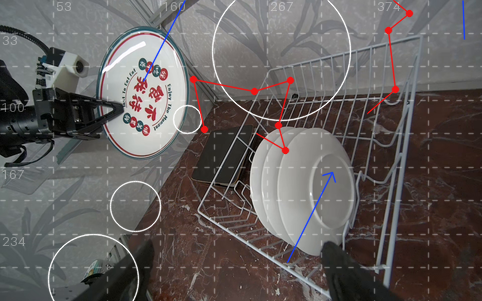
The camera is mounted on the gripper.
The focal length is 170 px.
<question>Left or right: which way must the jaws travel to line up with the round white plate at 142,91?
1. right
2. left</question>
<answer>2</answer>
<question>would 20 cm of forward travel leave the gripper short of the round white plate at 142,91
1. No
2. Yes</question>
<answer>2</answer>
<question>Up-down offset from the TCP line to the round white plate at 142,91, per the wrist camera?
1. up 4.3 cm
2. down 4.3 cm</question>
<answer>1</answer>
